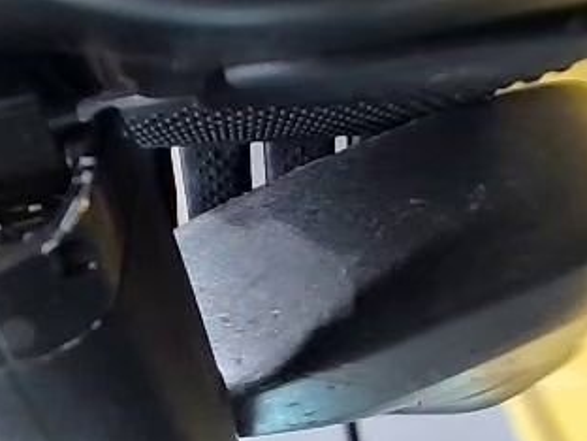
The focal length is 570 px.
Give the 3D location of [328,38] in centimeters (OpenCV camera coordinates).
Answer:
(0.4, -2.0, 6.8)

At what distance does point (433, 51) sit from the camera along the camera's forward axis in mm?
74

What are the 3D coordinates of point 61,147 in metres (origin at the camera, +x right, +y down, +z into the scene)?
(-0.027, -0.009, 0.066)

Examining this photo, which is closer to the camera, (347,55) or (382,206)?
(347,55)

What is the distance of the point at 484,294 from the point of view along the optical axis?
0.097 metres

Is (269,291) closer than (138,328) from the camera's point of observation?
No

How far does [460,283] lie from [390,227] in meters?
0.015

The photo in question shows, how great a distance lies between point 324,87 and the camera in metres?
0.074

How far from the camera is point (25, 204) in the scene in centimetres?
6.5

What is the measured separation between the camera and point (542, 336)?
10.5 cm

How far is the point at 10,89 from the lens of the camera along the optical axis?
0.205 feet

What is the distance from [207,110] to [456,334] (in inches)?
2.18

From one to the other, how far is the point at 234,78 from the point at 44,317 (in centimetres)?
3.5

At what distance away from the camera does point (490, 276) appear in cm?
9.8

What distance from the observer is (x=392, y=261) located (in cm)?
9.7

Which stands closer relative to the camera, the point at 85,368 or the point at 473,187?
the point at 85,368

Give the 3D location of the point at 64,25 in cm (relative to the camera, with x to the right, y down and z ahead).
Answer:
(-2.4, -2.0, 6.0)

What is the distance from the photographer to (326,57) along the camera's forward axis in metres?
0.071

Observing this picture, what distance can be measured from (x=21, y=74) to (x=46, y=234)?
1.8 centimetres

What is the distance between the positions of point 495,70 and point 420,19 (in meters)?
0.015
